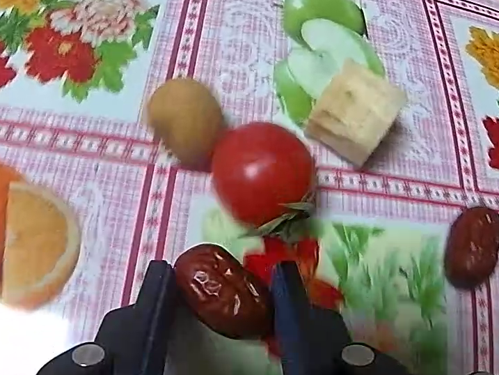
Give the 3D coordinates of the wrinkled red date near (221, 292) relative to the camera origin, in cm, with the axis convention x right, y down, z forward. (0.0, 3.4, 11.1)
